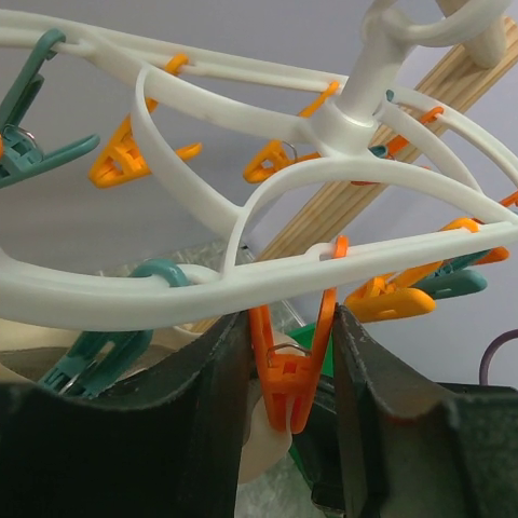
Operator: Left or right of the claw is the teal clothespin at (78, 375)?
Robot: left
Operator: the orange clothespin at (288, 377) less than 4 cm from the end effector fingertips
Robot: Yes.
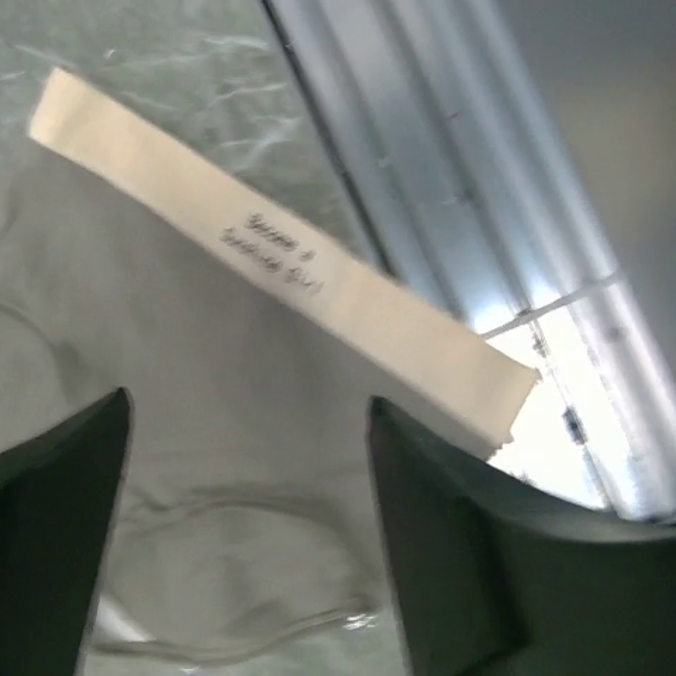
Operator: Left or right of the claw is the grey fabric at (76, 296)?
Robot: left
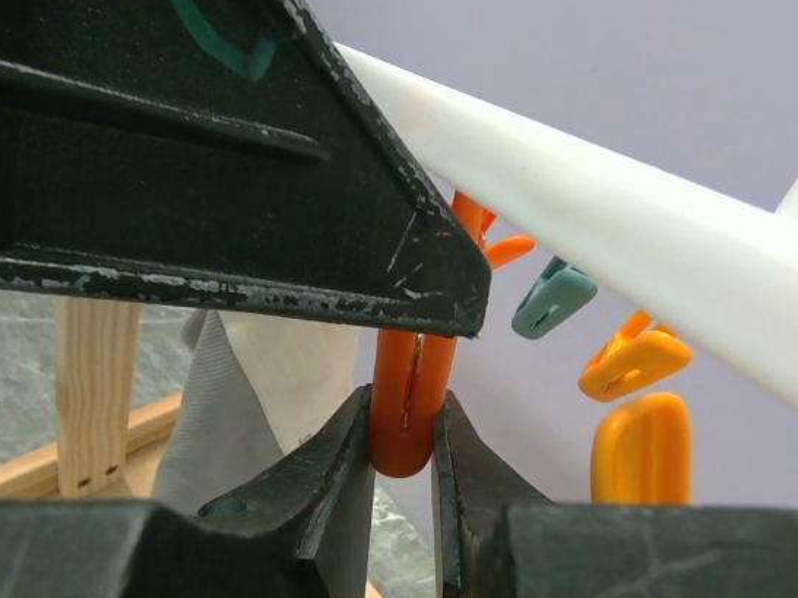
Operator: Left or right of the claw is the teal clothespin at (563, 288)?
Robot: right
